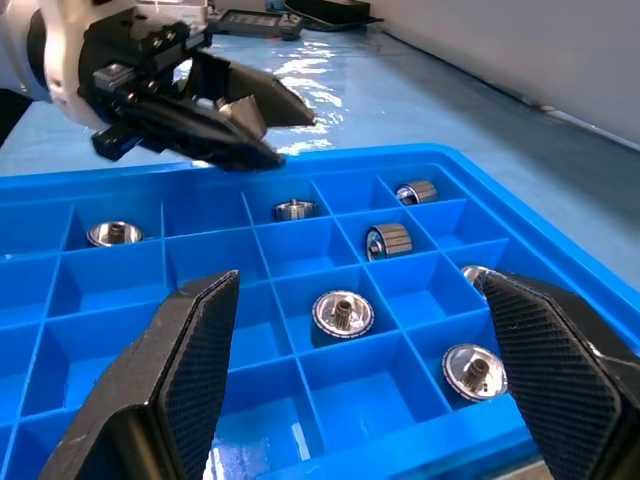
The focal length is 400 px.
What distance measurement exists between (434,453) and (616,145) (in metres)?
0.568

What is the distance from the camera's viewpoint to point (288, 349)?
0.194m

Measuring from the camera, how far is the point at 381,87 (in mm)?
640

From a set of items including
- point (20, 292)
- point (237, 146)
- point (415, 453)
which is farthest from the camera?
point (20, 292)

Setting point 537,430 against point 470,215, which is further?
point 470,215

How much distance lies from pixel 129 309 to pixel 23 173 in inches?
9.68

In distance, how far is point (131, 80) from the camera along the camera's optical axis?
0.585 feet

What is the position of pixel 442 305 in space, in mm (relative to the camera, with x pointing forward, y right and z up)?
(242, 80, -41)

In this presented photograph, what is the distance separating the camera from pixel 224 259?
0.808ft

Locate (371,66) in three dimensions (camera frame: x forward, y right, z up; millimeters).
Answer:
(744, 110, 328)

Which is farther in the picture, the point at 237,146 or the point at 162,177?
the point at 162,177

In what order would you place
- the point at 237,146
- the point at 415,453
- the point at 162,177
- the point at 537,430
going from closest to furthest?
the point at 537,430
the point at 415,453
the point at 237,146
the point at 162,177

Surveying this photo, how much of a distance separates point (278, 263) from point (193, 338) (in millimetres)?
191

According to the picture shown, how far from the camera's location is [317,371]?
190 millimetres

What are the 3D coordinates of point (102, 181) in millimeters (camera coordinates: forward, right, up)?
(246, -133, 36)

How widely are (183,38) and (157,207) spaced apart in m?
0.111

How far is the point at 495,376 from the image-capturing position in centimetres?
18.9

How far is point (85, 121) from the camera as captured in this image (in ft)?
0.639

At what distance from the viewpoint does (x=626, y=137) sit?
20.08 inches

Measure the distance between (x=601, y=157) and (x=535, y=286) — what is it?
0.521 m

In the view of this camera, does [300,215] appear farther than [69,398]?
Yes

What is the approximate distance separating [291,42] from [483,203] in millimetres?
704

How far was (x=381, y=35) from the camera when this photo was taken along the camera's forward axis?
96.0 cm
